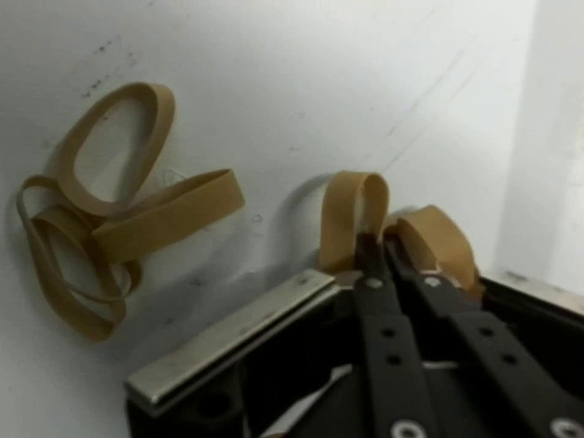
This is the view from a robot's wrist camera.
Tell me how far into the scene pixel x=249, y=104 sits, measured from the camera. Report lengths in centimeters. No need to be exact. 16
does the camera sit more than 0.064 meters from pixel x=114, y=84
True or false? true
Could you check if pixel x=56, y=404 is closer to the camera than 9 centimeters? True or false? false
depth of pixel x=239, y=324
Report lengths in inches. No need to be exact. 4
